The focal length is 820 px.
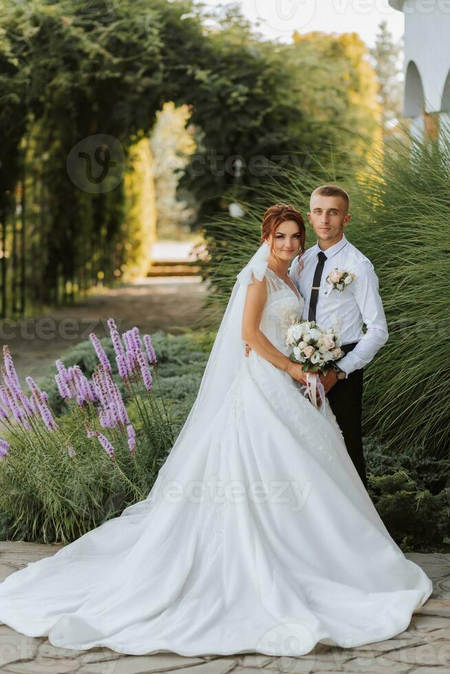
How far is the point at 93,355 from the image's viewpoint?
6.74 meters

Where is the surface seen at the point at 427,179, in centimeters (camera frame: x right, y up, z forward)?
(125, 97, 509)

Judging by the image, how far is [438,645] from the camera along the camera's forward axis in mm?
2967

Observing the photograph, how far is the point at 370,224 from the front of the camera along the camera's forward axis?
513 centimetres

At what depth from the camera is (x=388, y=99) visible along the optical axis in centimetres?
590

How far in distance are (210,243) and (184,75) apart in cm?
248

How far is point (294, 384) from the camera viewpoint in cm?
350

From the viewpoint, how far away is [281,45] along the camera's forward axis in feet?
31.0

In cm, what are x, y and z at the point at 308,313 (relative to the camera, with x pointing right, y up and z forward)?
(36, 10, 358)

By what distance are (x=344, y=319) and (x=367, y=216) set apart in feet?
6.00

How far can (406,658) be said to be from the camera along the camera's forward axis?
2865 millimetres

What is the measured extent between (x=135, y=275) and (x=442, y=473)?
13650 mm

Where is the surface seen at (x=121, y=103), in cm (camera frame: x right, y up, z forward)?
(-121, 273, 964)

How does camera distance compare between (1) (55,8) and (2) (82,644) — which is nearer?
(2) (82,644)

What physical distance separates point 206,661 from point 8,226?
30.7ft

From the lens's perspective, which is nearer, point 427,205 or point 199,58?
point 427,205

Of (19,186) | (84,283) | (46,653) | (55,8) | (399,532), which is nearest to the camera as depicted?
(46,653)

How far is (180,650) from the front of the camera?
113 inches

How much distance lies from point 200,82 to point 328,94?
1.54 m

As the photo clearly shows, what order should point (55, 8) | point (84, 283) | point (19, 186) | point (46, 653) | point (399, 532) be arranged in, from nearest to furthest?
1. point (46, 653)
2. point (399, 532)
3. point (55, 8)
4. point (19, 186)
5. point (84, 283)

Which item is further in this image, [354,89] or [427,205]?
[354,89]

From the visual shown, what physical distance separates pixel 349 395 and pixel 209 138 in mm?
6296

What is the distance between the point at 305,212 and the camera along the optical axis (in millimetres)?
5570
